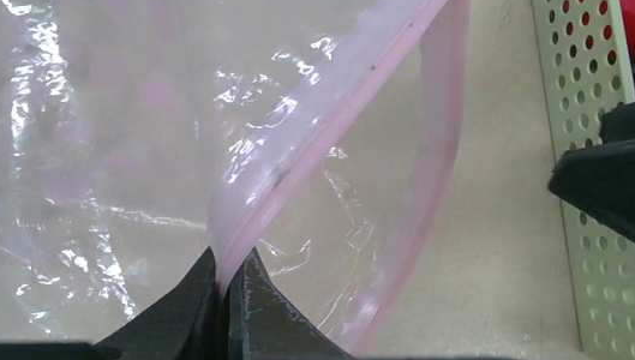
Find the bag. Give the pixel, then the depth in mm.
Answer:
(43, 88), 312 mm

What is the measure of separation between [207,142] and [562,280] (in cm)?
25.2

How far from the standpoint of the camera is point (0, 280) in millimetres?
298

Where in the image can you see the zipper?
[342, 100]

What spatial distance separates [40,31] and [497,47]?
1.017 ft

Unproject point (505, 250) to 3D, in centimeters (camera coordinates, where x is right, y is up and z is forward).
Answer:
(12.3, -4.6, 35.7)

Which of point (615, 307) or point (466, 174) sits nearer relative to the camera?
point (615, 307)

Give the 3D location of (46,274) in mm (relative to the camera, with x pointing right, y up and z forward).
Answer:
(-168, -58, 303)

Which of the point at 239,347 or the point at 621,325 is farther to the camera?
the point at 621,325

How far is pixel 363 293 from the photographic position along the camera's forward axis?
0.351 m

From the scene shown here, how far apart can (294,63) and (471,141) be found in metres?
0.133

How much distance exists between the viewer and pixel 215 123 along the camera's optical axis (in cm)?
34.0

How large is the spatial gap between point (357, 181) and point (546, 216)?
0.128m

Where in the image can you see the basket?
(583, 28)

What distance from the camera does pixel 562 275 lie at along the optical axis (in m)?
0.361

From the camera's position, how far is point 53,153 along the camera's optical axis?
0.310 m

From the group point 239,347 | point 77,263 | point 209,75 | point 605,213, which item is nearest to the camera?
point 239,347

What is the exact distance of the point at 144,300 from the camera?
31.2 cm

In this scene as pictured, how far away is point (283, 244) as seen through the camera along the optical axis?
0.339 m

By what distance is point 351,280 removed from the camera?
0.349m
